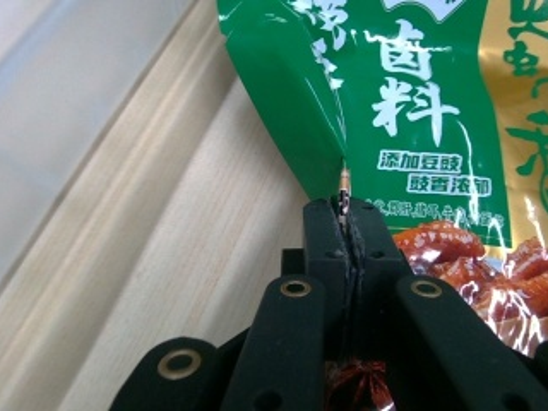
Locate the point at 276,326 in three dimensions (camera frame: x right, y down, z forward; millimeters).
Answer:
(1, 20, 61)

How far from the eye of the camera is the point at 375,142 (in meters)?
0.101

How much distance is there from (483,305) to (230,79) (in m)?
0.113

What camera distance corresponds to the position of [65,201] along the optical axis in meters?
0.123

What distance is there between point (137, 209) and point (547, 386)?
0.113 meters

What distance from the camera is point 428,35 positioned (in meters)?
0.122

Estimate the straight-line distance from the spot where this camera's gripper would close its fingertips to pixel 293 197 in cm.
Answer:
2.1

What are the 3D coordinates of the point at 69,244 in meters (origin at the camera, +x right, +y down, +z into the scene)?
(-0.062, 0.012, 0.119)

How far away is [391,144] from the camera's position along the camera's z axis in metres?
0.100

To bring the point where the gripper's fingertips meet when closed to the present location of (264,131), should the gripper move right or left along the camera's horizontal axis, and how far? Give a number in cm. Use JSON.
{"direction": "left", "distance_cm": 2.2}

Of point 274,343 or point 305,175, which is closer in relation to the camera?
point 274,343

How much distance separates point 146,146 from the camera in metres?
0.131

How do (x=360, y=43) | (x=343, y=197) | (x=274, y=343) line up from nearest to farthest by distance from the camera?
(x=274, y=343)
(x=343, y=197)
(x=360, y=43)

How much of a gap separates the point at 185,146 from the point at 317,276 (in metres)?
0.077

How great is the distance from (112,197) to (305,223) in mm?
69

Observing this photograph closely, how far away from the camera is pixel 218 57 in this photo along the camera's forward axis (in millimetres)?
146

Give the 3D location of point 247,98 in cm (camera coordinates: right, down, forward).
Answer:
(-1.0, -4.0, 14.0)

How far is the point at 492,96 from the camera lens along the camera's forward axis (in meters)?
0.124

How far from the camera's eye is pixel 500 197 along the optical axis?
0.113 m

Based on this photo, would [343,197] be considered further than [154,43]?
No

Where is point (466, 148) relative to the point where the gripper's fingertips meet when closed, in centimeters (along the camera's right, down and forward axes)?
(4.3, -2.6, 0.2)

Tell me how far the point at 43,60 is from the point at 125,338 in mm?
103

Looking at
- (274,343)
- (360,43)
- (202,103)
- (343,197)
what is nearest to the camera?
(274,343)

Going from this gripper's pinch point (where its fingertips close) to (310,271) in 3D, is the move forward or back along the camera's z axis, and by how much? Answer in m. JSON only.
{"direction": "back", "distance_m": 0.036}

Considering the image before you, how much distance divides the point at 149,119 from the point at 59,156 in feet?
0.102

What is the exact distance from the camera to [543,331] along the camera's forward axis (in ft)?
0.269
